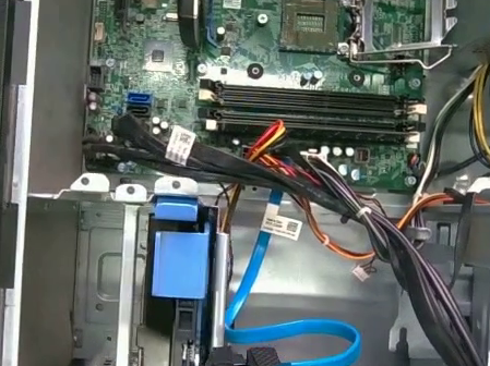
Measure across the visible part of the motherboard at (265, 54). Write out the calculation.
Actual span ≈ 24.1 cm
Opposite edges: (92, 43), (422, 64)
Span in the image = √((422 - 92)² + (64 - 43)²) = 331 px
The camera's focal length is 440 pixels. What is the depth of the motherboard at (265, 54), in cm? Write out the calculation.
Depth = focal length · actual span / span in the image = 440 · 24.1 / 331 = 32.0 cm
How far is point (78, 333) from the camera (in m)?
0.321
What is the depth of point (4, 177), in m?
0.159
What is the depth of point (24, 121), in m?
0.162
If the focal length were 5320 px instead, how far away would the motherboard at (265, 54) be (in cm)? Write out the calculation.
Depth = focal length · actual span / span in the image = 5320 · 24.1 / 331 = 387.3 cm
